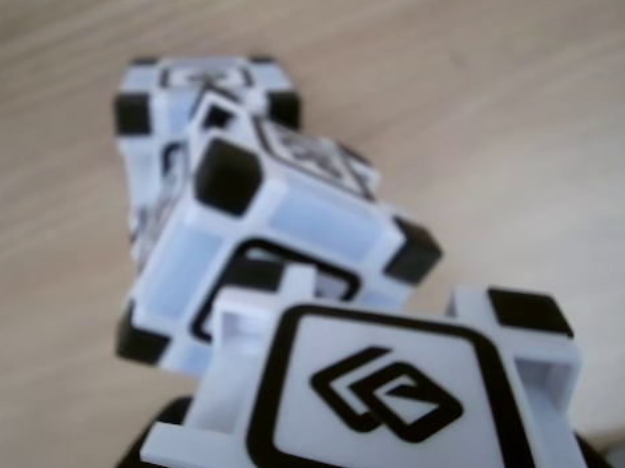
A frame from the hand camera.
Guess how far the spot at pixel 509,282 is from the lens.
Answer: 22.1cm
So is the spot at pixel 218,56 further from the camera than 20cm, would you say? Yes or no?
Answer: No
Estimate how far from the lens the spot at pixel 266,51 is.
Answer: 13.7cm
what depth is the spot at pixel 153,398 at
Answer: 21.6cm
Compute the norm of the vector from the spot at pixel 153,398 to the spot at pixel 266,51.
Answer: 22.7cm
